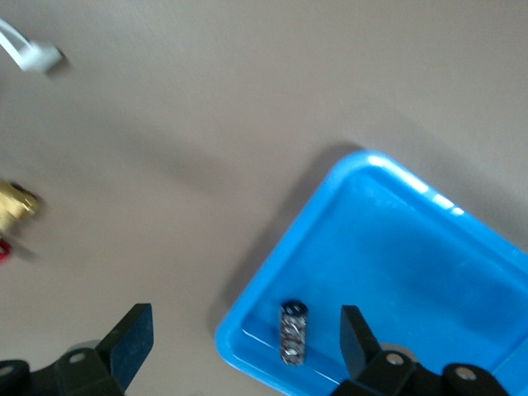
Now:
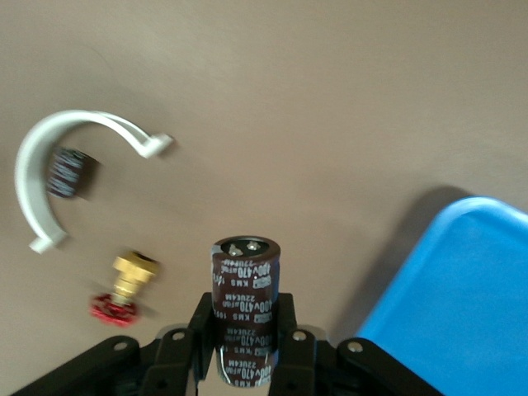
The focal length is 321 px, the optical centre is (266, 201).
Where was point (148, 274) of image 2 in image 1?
[23, 208]
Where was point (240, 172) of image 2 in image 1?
[138, 104]
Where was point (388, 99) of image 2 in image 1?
[297, 44]
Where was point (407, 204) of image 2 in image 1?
[308, 156]
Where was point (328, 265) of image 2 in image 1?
[226, 214]
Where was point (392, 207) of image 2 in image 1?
[293, 158]
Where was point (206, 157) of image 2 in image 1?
[101, 82]
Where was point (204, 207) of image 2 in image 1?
[96, 139]
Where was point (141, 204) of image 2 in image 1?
[21, 128]
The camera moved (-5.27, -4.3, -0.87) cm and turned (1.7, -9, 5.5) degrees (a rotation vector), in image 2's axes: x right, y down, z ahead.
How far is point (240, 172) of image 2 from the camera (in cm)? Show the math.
In image 1: (138, 104)
Lens distortion: small
Without the rotation = (138, 104) rotated by (-1.7, 9, -5.5) degrees = (186, 128)
Parallax in x = 186 - 240 = -54 px
Pixels from centre = 186 - 266 = -80 px
Depth = (focal length × move right - pixels from centre × move ahead) / parallax = (321 × (-5.27) - (-80) × (-0.87)) / (-54) = (-1691.67 - 69.6) / (-54) = -1761.27 / (-54) = 32.6 cm
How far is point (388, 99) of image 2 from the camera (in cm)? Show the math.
In image 1: (297, 44)
Lens distortion: small
Without the rotation = (297, 44) rotated by (-1.7, 9, -5.5) degrees = (333, 47)
Parallax in x = 333 - 388 = -55 px
Pixels from centre = 333 - 266 = 67 px
Depth = (focal length × move right - pixels from centre × move ahead) / parallax = (321 × (-5.27) - 67 × (-0.87)) / (-55) = (-1691.67 - (-58.29)) / (-55) = -1633.38 / (-55) = 29.7 cm
